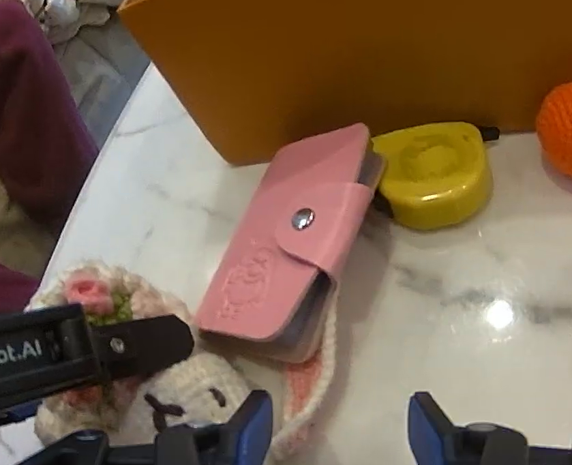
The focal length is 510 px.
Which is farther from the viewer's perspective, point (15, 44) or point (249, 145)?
point (15, 44)

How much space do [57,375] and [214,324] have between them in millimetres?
88

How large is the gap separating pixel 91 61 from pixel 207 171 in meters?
0.683

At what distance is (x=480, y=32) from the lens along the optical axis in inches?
7.44

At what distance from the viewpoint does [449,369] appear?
0.601 ft

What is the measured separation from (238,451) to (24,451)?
0.228 meters

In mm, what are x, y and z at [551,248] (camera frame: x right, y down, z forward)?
(110, 5, 192)

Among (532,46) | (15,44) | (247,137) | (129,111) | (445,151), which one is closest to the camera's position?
(532,46)

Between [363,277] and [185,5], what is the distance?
0.144 m

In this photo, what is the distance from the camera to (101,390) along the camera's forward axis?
0.163 meters

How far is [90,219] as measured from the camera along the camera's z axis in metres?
0.338

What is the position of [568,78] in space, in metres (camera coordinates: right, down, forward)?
(0.122, -0.072, 0.195)

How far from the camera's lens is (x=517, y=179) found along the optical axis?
0.711ft

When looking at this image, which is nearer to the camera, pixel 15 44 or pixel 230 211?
pixel 230 211

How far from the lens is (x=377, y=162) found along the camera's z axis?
0.698 feet

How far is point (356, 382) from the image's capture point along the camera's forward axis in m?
0.196

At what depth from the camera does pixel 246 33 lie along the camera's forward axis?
214 mm

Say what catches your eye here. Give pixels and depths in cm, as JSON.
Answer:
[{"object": "open orange box", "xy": [451, 27], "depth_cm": 19.1}, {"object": "pink card wallet", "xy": [282, 259], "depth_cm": 19.9}, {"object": "yellow case", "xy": [434, 170], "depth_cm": 21.3}, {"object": "doll", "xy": [193, 388], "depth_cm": 17.6}]
